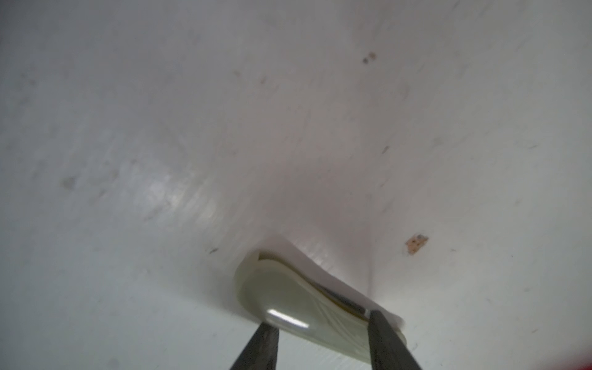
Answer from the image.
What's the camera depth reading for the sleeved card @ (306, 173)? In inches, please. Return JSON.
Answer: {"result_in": null}
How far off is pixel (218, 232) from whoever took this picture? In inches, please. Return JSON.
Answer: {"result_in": 2.9}
